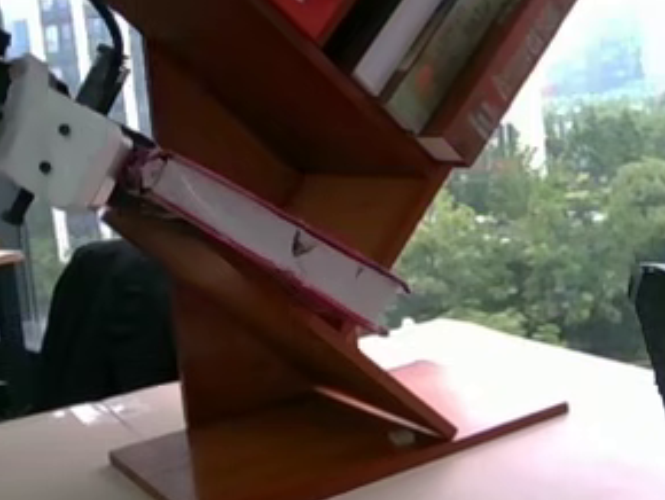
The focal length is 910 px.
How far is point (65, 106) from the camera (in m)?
0.464
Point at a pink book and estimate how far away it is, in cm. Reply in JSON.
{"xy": [331, 276], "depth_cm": 50.5}
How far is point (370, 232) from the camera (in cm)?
54.0
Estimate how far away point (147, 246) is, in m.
0.534
